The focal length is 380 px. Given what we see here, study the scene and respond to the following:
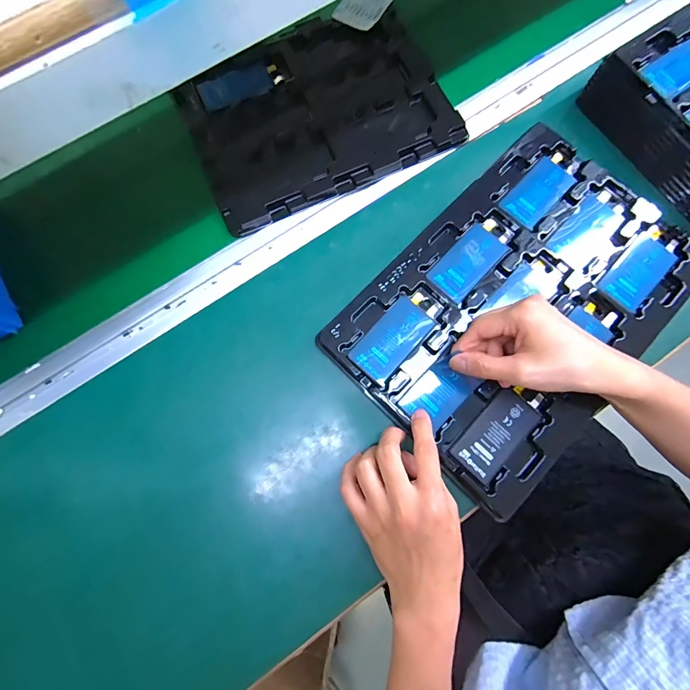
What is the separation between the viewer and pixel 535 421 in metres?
0.335

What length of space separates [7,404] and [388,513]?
36.8 cm

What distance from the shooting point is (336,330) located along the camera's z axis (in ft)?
1.148

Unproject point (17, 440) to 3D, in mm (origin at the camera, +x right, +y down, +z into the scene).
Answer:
(-435, 127, 526)

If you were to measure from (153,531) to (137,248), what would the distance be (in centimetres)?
46.0

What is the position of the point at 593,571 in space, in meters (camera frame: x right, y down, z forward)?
(0.238, 0.216, 0.357)

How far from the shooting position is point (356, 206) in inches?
15.64

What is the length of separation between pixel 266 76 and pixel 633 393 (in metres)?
0.477

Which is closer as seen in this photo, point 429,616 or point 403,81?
point 429,616

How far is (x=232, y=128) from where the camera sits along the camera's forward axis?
41.6 centimetres

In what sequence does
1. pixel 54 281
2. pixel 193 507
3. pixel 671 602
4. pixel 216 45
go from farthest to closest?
pixel 193 507 > pixel 54 281 > pixel 671 602 > pixel 216 45

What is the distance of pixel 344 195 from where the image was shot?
1.307ft

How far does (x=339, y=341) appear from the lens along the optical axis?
1.146ft

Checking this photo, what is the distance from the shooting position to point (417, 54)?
416 mm

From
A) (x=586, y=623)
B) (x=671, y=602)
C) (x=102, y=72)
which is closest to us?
(x=102, y=72)

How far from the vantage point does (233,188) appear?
404 millimetres

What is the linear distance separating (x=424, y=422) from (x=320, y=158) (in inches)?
11.56

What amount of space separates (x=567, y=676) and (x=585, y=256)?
343 mm

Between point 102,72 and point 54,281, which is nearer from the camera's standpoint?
point 102,72

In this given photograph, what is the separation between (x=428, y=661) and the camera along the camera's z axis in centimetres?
28.6

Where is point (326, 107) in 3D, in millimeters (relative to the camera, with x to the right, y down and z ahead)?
(-19, -264, 414)

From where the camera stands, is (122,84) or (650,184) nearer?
(122,84)

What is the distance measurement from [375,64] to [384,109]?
0.193 feet
